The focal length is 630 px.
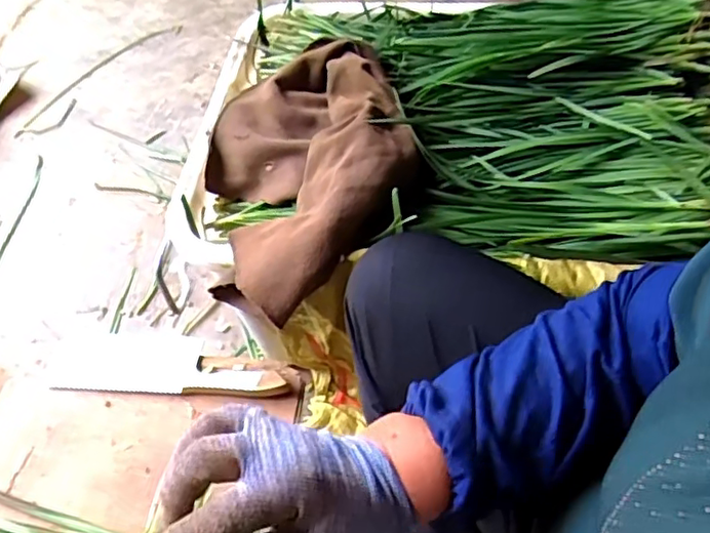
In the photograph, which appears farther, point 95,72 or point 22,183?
point 95,72

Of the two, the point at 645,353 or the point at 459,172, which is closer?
the point at 645,353

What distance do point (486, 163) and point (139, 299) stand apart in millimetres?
668

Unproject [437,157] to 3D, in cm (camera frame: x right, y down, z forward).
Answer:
(9.8, -13.0, 74.8)

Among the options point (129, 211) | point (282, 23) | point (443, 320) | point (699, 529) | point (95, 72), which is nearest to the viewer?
point (699, 529)

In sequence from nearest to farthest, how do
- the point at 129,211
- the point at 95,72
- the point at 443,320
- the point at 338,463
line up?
the point at 338,463, the point at 443,320, the point at 129,211, the point at 95,72

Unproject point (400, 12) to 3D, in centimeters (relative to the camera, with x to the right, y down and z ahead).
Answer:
(6.5, -36.0, 89.1)

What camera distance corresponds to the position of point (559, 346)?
0.41 meters

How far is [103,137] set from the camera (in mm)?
1348

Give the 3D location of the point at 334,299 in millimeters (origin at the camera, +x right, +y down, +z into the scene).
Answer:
(-21, 35, 664)

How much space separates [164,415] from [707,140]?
0.69 meters

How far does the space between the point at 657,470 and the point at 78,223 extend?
117.3 centimetres

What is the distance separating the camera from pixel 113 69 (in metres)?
1.49

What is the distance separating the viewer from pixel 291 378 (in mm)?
685

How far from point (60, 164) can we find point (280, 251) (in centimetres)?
89.6

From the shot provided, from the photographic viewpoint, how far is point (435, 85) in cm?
78.7

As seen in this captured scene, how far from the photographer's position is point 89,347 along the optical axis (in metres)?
1.07

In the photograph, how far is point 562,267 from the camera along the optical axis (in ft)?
2.07

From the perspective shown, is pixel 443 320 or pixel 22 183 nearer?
pixel 443 320

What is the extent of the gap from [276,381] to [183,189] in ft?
0.85

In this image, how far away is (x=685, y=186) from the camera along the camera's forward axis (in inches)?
25.82

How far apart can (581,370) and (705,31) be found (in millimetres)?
605

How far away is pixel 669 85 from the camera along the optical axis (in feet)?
2.52
